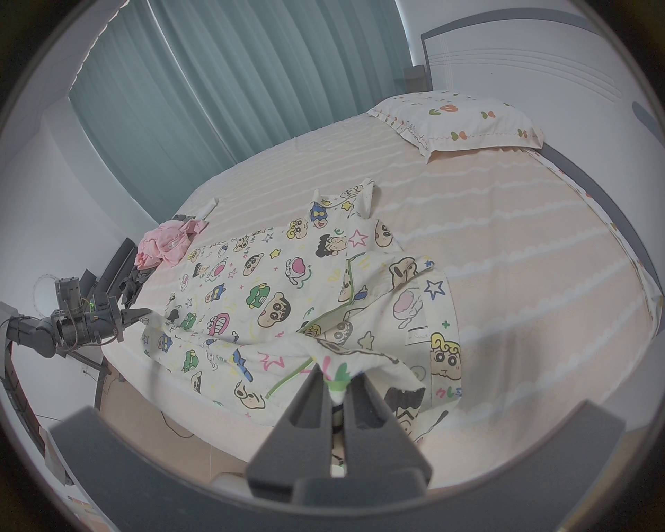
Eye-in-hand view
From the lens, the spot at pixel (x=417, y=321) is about 17 cm away.
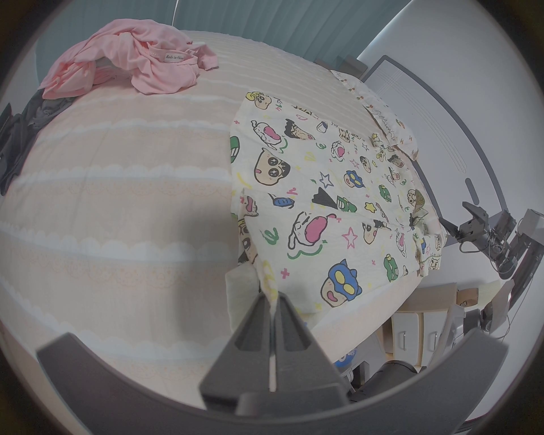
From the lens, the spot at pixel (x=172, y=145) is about 13 cm away.
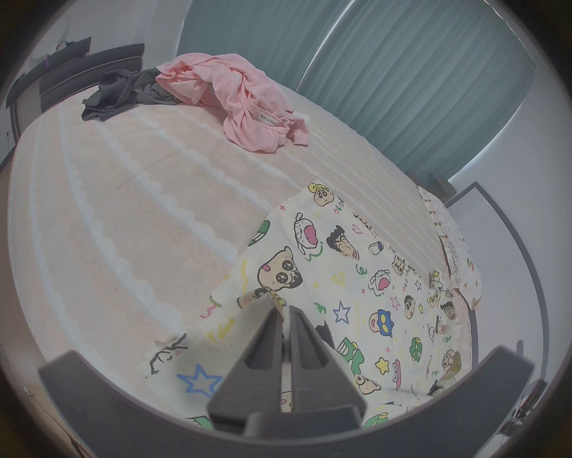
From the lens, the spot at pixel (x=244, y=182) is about 20 cm away.
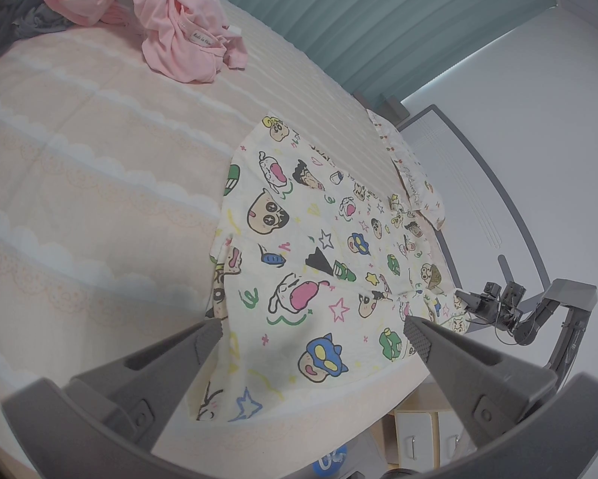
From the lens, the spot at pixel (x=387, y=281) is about 32 cm away.
